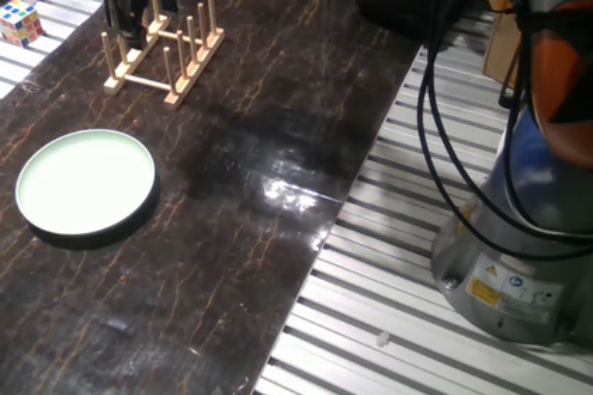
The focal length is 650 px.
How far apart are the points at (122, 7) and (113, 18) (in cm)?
3.0
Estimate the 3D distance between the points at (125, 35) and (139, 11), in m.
0.037
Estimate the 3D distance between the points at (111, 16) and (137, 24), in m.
0.032
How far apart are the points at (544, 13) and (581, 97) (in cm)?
6.8
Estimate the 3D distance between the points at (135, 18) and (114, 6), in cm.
3.6
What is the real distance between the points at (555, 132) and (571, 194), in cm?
6.7
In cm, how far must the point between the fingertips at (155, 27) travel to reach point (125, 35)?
6.0
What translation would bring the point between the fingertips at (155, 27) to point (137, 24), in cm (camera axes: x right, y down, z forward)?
-1.3, 1.0, -6.5
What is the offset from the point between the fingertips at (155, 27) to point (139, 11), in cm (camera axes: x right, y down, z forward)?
-1.0, -0.4, -6.7
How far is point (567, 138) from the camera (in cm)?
49.8
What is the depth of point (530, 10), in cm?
50.1
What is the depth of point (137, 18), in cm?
76.0
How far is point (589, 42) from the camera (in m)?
0.462
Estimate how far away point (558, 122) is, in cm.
49.9
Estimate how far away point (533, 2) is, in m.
0.496
